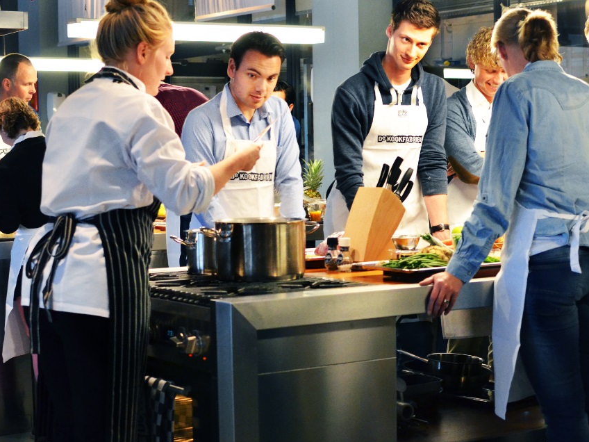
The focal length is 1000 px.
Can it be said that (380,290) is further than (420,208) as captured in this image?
No

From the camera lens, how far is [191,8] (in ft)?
39.5

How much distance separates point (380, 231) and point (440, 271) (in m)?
0.39

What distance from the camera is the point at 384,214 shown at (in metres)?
3.15

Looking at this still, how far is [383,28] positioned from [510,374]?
697 cm

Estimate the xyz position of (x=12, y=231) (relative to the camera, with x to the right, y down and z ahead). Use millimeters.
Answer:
(-1066, 38, 3817)

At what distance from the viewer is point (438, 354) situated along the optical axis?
3.48 m

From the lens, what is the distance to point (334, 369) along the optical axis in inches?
97.8

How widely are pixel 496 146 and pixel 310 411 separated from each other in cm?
86

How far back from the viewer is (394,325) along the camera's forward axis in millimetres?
2597

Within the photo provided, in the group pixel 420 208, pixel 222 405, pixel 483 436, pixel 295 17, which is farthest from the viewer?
pixel 295 17

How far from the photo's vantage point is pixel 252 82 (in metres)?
3.38

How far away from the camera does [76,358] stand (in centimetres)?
237

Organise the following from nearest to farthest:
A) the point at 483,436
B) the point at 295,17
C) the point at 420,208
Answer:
the point at 483,436 < the point at 420,208 < the point at 295,17

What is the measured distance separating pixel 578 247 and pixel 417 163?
1.37 m

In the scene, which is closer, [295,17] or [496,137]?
[496,137]

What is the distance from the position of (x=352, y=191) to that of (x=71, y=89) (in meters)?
11.2

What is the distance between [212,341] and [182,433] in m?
0.32

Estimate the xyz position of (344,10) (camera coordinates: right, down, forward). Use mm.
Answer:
(465, -1961, 9351)

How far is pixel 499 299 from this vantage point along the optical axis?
2.76 metres

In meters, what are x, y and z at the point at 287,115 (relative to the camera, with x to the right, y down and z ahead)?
(-0.02, -0.39, 3.65)

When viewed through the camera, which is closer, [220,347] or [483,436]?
[220,347]

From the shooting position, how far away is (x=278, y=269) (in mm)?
2726
